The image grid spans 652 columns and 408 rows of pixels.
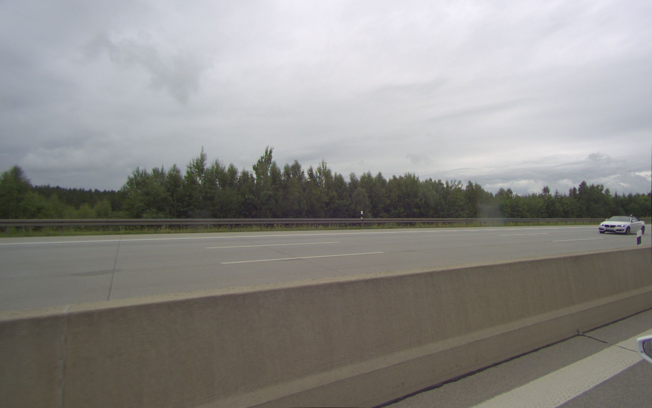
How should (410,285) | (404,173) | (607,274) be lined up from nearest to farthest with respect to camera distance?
(410,285)
(607,274)
(404,173)

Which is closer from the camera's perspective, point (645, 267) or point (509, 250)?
point (645, 267)

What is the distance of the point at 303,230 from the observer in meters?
20.1

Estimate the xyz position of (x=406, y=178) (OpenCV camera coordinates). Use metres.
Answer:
(17.23, -5.89, 73.80)

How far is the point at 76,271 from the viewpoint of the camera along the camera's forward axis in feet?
25.8

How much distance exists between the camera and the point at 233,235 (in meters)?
16.6

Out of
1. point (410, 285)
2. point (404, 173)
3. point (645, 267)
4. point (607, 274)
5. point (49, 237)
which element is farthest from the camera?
point (404, 173)

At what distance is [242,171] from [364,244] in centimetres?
5205

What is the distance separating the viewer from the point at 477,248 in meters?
13.7

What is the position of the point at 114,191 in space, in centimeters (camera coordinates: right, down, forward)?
(-3253, -216, 5096)

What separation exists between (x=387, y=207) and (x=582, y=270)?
226 ft

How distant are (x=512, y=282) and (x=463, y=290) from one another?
812 mm

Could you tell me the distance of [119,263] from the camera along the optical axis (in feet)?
29.0

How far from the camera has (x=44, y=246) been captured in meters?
11.6

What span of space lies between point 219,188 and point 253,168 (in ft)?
30.2

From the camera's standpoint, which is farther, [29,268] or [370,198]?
[370,198]

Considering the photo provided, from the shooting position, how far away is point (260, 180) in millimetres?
55520

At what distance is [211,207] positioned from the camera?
170 feet

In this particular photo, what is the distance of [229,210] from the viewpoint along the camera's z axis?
171ft

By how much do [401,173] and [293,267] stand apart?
67508mm

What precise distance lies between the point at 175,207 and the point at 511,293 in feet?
174

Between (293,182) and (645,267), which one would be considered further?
(293,182)

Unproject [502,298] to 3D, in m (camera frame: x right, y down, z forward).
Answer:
(1.83, 0.93, 3.53)
